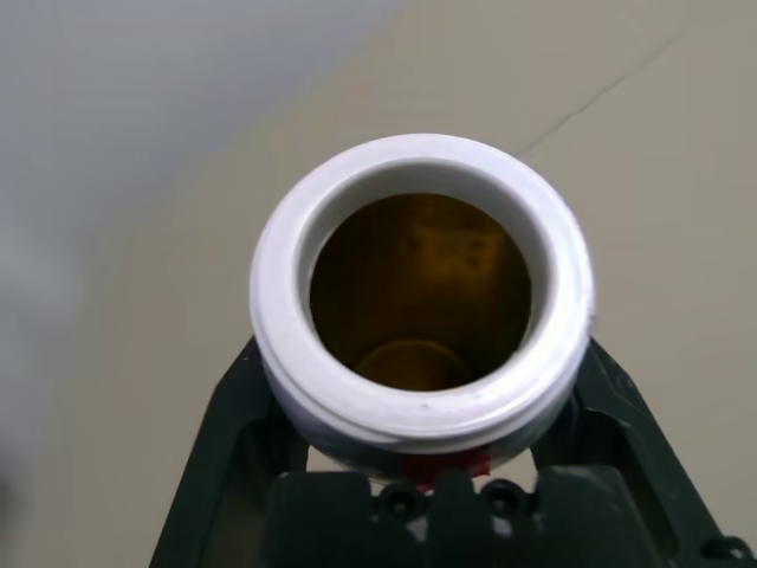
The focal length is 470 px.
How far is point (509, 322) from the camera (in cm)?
9.8
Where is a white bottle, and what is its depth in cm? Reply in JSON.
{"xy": [461, 312], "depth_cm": 11.3}
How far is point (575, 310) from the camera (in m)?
0.072
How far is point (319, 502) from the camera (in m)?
0.060
